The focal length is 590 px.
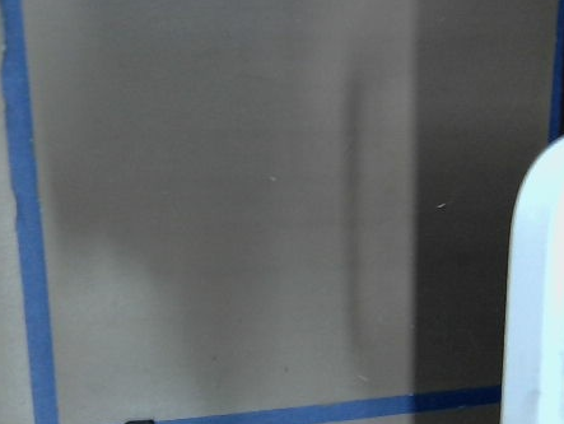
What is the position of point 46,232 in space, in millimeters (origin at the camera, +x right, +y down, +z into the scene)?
(-95, 8, 236)

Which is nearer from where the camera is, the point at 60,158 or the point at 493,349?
the point at 60,158

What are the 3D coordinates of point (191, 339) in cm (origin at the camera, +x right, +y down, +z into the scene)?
(-3.9, 5.6, 25.5)

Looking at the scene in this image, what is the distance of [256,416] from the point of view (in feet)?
0.871

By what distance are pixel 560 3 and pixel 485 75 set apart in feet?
0.156

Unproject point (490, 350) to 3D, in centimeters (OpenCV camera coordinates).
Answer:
(10.3, 6.9, 29.0)

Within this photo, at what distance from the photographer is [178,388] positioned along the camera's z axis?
256 mm

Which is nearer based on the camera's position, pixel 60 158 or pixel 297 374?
pixel 60 158

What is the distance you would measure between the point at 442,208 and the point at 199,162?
4.47 inches

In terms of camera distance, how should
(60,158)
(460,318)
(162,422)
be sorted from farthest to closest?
(460,318) → (162,422) → (60,158)

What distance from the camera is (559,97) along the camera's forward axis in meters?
0.279

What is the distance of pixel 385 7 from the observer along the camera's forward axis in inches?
10.08

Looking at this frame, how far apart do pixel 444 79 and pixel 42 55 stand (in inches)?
6.61

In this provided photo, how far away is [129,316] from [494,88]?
0.191 m

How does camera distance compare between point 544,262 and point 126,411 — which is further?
point 126,411

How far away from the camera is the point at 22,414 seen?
0.795ft

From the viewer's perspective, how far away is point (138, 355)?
25.0 cm

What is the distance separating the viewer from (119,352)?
0.248m

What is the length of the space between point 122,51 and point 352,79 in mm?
95

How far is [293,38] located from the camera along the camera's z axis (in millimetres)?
249

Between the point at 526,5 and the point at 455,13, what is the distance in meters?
0.035

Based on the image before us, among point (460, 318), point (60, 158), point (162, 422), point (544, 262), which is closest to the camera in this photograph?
point (544, 262)

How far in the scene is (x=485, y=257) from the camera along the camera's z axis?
0.282 m
